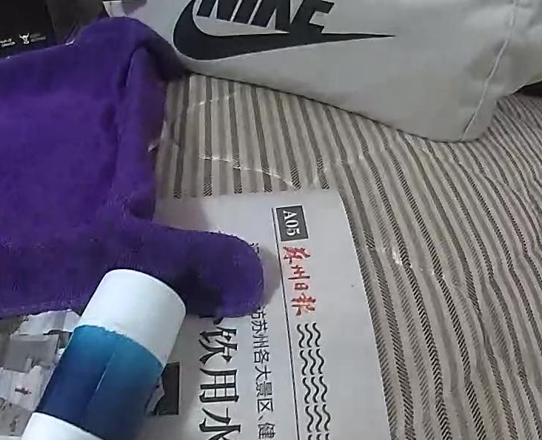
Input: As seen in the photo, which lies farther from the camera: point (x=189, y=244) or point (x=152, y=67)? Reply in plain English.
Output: Point (x=152, y=67).
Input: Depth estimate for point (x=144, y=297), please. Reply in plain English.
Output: Estimated at 152 millimetres.
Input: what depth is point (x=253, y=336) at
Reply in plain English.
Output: Looks like 179 millimetres.
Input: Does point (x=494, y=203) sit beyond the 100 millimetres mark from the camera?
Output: yes
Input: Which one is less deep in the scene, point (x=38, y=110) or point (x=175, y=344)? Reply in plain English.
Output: Point (x=175, y=344) is closest.
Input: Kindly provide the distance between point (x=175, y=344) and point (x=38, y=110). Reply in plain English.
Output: Close to 217 millimetres.
